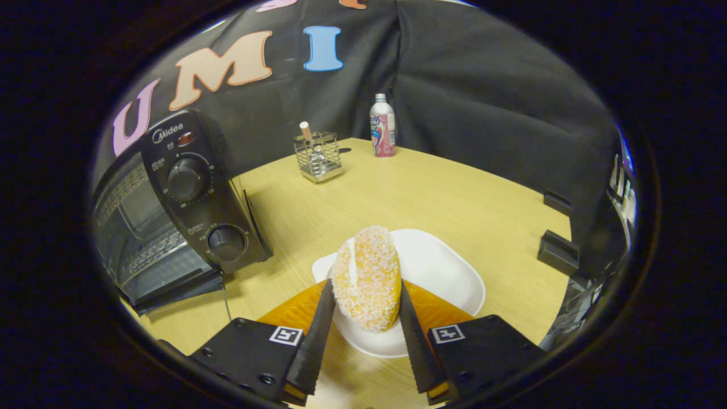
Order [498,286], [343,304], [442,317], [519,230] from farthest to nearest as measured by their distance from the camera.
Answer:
[519,230], [498,286], [343,304], [442,317]

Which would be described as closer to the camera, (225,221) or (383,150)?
(225,221)

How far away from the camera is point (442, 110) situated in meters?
0.611

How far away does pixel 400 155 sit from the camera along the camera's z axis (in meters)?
0.507

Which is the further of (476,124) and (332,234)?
(476,124)

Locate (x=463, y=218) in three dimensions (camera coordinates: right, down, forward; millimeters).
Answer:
(135, 10, 236)

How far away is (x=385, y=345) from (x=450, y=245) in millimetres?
142

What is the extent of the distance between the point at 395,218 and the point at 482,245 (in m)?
0.122

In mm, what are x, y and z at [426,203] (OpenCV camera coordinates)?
(92, -15, 276)

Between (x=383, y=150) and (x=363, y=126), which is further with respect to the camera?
(x=363, y=126)

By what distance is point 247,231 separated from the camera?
14.8 centimetres

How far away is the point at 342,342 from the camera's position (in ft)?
0.364

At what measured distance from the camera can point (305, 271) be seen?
0.181 metres

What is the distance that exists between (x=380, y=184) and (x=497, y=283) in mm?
272

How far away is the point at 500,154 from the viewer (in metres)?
0.545

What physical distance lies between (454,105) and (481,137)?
183 millimetres

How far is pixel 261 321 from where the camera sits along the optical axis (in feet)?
0.230

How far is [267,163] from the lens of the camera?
59.3 cm

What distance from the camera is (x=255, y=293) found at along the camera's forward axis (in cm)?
15.3

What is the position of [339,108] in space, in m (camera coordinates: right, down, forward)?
(-0.108, -0.479, 0.632)

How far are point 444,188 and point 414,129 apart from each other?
1.968 feet

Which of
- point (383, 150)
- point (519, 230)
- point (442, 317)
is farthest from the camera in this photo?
point (383, 150)

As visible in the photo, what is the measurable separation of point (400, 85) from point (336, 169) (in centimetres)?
66.5
